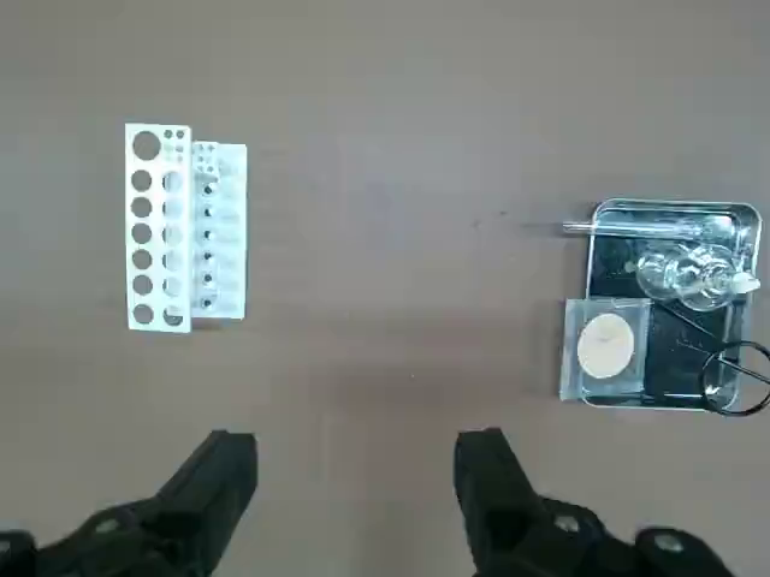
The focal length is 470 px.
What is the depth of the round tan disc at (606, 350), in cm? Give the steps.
True span ≈ 8.1 cm
Opposite edges: (606, 314), (606, 378)
Apparent span = 378 - 314 = 64 px
Depth = focal length * true span / apparent span = 470 * 8.1 / 64 = 59.5 cm
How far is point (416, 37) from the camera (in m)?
0.556
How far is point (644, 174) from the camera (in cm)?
56.9
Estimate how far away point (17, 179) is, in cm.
58.7
